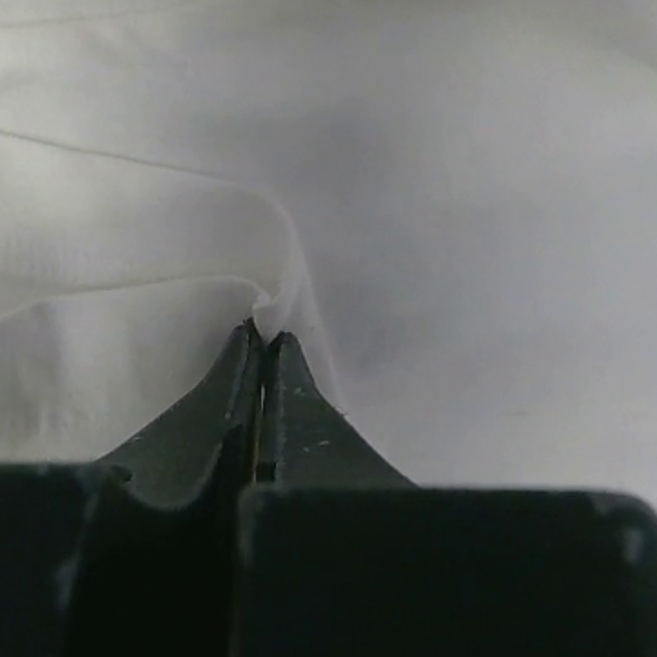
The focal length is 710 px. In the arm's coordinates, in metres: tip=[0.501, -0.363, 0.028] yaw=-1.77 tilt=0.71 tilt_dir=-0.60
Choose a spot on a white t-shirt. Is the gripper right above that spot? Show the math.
White t-shirt: pixel (485, 149)
Going straight down, the gripper lands at: (263, 338)
Offset right in the image ≈ 0.050 m
Offset up in the image ≈ 0.040 m
Image right, in the arm's axes = (cos(yaw), sin(yaw)) = (cos(-1.77), sin(-1.77)) = (-0.198, -0.980)
Image up, in the arm's axes = (-sin(yaw), cos(yaw)) = (0.980, -0.198)
Move = offset right × image right + offset up × image up = 0.050 × (-0.198, -0.980) + 0.040 × (0.980, -0.198) = (0.029, -0.057) m
Target = tip + move = (0.501, -0.363) + (0.029, -0.057) = (0.530, -0.420) m
Distance to move = √(0.029² + (-0.057)²) = 0.064 m
Lined up (within 0.02 m)? 0.064 ≥ 0.02, so no
